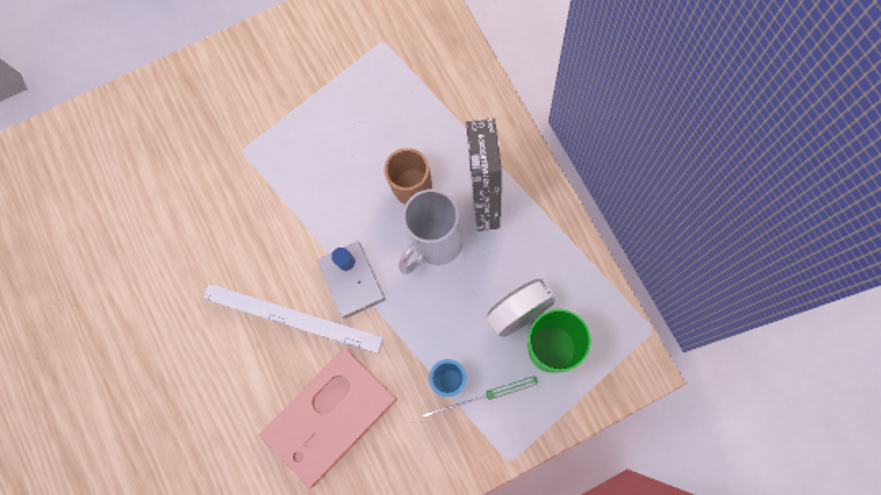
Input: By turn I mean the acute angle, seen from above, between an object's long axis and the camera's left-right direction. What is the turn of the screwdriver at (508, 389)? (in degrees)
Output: 16 deg
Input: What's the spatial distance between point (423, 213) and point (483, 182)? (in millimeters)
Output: 156 mm
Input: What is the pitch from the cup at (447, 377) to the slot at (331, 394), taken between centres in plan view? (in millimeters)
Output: 149 mm
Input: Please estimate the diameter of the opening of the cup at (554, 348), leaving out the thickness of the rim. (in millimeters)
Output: 67 mm
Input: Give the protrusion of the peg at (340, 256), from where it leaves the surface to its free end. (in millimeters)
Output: 30 mm
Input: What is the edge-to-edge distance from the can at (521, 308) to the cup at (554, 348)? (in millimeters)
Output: 9 mm
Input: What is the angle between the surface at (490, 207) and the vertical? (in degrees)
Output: 0 deg
